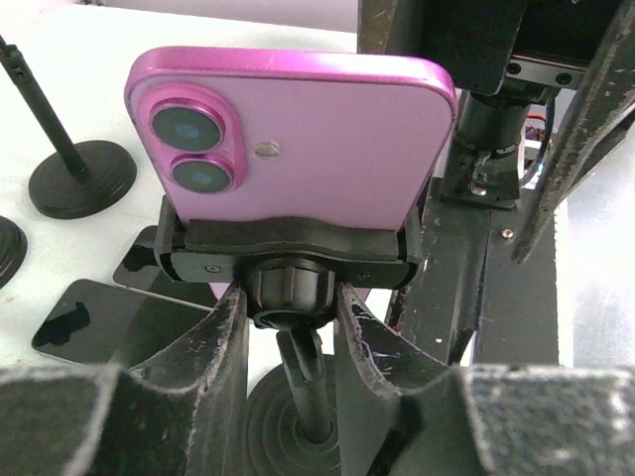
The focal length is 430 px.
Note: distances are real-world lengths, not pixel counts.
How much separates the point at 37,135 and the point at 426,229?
48.8 centimetres

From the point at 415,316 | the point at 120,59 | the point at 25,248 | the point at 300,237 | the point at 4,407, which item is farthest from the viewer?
the point at 120,59

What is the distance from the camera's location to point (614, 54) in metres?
0.123

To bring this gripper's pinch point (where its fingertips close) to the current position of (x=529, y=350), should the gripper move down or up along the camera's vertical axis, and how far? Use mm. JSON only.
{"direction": "down", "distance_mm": 67}

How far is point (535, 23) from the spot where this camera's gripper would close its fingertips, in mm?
147

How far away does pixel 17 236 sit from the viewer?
1.330 ft

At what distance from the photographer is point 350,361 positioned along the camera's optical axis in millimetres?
80

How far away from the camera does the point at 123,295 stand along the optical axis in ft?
1.185

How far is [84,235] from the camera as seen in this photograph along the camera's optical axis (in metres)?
0.417

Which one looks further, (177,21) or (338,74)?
(177,21)

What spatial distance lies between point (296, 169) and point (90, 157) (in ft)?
1.475

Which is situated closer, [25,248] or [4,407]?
[4,407]

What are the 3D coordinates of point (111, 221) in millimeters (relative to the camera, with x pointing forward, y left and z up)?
(428, 210, 17)

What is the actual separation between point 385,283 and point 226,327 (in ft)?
0.186

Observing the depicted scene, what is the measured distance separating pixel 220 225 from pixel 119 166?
400 mm

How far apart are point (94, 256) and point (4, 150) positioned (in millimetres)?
241

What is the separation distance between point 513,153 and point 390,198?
39.6cm

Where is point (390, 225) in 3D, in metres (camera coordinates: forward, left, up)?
(0.123, -0.021, 0.004)

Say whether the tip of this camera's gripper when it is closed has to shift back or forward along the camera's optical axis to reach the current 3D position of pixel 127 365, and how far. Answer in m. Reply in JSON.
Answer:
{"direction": "forward", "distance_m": 0.173}

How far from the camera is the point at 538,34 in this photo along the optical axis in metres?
0.181

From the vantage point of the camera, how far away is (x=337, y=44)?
64.3cm

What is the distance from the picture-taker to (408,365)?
2.82 inches

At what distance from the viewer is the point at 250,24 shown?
0.697 metres

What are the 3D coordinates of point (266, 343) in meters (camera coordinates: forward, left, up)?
(0.091, 0.011, -0.023)

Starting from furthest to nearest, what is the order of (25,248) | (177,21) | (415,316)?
(177,21)
(25,248)
(415,316)

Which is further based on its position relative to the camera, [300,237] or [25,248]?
[25,248]

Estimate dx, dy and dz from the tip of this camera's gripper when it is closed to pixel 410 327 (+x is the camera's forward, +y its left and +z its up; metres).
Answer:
(0.194, -0.081, -0.054)
